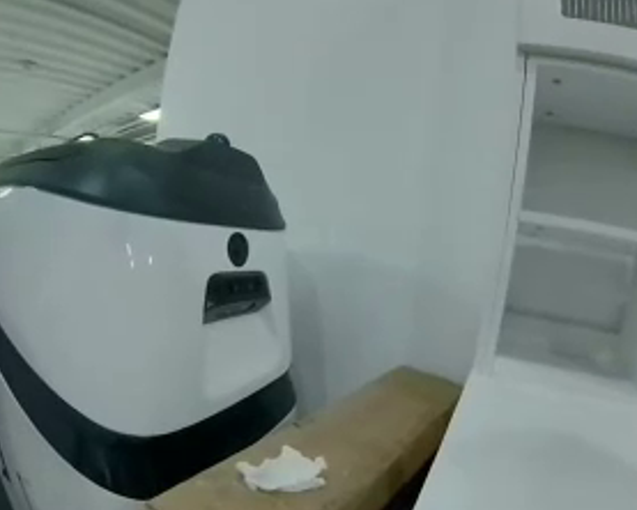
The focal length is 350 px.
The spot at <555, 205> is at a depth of 63.9cm.
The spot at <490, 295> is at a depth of 49.2cm.
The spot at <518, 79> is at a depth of 48.1cm.
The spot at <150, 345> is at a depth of 44.5cm.
